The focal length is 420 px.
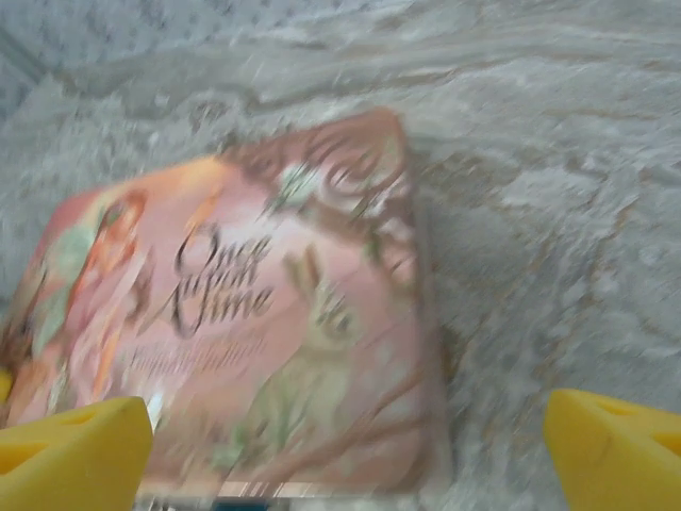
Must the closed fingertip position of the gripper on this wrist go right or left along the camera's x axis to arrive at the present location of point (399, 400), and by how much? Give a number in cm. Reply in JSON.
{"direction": "right", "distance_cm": 1.8}

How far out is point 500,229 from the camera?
25.3cm

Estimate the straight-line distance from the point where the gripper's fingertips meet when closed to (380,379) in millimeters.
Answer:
54

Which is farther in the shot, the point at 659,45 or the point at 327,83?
the point at 327,83

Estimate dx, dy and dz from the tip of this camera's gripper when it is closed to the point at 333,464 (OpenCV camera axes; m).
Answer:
(-0.004, 0.033, 0.043)

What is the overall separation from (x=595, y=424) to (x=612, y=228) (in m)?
0.19

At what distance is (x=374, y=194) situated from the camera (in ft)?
0.62

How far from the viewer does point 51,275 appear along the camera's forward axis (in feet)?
0.80

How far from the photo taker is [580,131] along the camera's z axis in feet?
0.88

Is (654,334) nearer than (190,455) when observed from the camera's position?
No

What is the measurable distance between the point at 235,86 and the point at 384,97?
18.5 centimetres

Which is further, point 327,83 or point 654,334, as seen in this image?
point 327,83

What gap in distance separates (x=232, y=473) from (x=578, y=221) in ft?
0.72

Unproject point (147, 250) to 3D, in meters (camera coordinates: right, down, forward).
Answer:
(-0.106, -0.003, 0.225)

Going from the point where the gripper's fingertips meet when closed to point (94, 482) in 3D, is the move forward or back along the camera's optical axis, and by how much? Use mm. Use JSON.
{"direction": "back", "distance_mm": 18}

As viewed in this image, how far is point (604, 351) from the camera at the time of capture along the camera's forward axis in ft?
0.66

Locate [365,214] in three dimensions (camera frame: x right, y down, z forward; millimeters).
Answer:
(10, -18, 184)

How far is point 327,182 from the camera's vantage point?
7.97 inches

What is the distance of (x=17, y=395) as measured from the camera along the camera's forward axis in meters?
0.20

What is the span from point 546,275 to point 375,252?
115 mm

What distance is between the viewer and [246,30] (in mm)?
509

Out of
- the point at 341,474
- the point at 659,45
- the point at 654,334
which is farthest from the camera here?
the point at 659,45

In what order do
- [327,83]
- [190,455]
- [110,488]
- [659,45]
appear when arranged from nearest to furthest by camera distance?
[110,488] → [190,455] → [659,45] → [327,83]

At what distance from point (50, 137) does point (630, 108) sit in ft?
2.12

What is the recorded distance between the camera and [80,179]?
1.528 feet

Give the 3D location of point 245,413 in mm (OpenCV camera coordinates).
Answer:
(-37, 60, 156)

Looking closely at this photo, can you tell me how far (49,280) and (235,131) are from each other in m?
0.22
